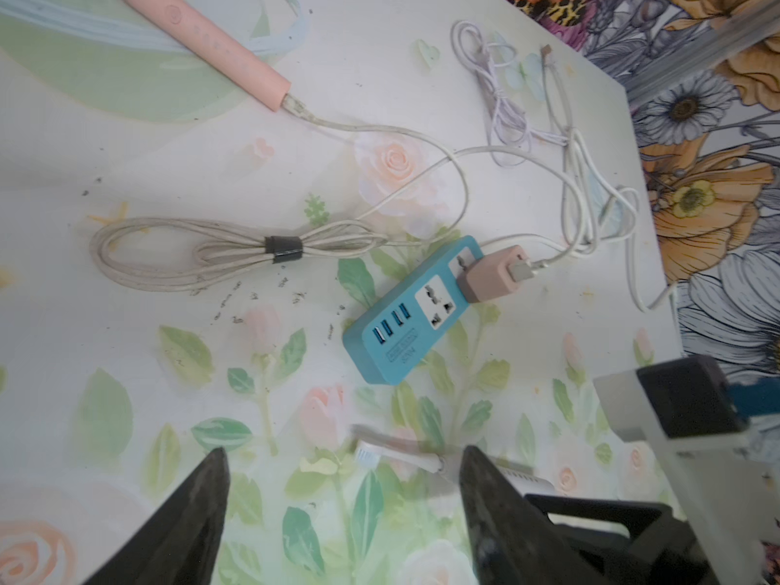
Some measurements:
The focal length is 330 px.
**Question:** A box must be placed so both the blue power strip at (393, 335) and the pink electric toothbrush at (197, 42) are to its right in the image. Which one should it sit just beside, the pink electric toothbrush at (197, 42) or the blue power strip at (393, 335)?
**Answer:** The pink electric toothbrush

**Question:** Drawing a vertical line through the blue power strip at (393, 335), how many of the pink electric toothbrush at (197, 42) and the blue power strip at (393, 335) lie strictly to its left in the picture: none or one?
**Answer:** One

